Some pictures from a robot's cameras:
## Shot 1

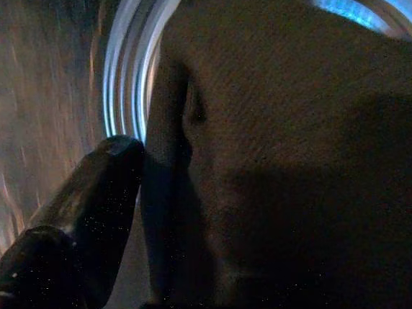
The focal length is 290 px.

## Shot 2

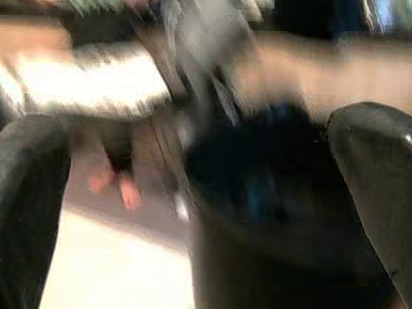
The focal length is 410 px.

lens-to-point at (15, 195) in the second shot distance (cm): 6.3
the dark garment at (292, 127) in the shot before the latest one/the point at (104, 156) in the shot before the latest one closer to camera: dark garment at (292, 127) in the shot before the latest one
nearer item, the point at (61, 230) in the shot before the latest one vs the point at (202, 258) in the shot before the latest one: point at (61, 230) in the shot before the latest one
